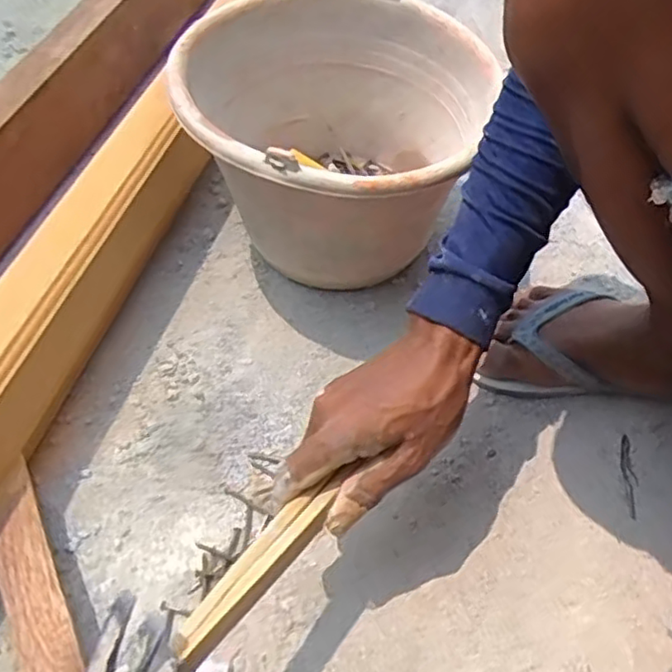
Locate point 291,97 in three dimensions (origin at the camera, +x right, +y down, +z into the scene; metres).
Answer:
(-0.046, -0.246, 0.661)

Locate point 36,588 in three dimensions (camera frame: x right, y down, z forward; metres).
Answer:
(-0.191, 0.162, 0.476)

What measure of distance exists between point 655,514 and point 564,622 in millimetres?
118

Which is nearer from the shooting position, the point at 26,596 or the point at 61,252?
the point at 26,596

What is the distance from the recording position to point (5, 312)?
1.652ft

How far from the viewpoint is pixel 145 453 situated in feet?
1.856

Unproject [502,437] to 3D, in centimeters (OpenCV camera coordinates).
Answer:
(14.5, 8.7, 56.5)

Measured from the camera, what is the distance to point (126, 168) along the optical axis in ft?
1.902

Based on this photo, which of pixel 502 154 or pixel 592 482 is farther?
pixel 592 482

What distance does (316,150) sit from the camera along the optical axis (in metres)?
0.718

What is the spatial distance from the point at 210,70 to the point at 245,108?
0.193 ft

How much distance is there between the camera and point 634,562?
50.9cm

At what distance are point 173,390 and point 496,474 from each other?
0.286 meters

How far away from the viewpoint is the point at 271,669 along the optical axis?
48.2 centimetres

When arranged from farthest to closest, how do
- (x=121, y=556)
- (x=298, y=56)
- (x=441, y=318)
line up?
(x=298, y=56), (x=121, y=556), (x=441, y=318)

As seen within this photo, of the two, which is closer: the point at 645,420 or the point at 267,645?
the point at 267,645

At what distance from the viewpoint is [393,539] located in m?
0.525

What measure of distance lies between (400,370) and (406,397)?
0.068 ft

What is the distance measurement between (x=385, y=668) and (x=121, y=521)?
223 millimetres

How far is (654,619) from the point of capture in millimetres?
488

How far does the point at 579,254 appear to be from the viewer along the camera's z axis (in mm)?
675

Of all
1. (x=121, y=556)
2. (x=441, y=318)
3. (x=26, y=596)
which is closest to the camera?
(x=441, y=318)

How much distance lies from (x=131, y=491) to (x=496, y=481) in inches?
11.42
